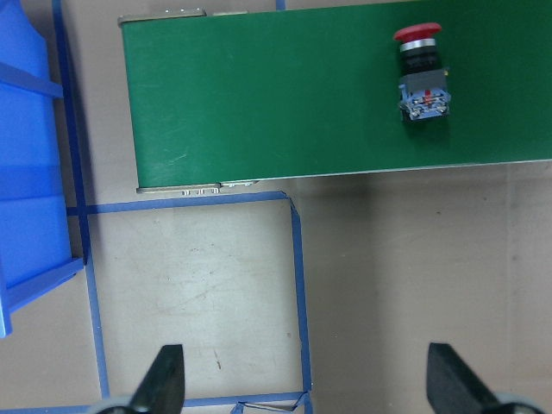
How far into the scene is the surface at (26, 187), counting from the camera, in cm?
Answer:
Estimated at 37.9 centimetres.
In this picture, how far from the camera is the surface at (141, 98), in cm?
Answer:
37.0 centimetres.
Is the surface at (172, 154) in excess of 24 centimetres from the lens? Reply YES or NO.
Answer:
YES
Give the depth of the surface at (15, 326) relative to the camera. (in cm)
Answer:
I'd estimate 46.6 centimetres.
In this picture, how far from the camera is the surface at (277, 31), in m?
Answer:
Roughly 0.363 metres.
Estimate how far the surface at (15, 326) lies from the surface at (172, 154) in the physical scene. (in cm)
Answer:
Roughly 29.5 centimetres in a straight line.
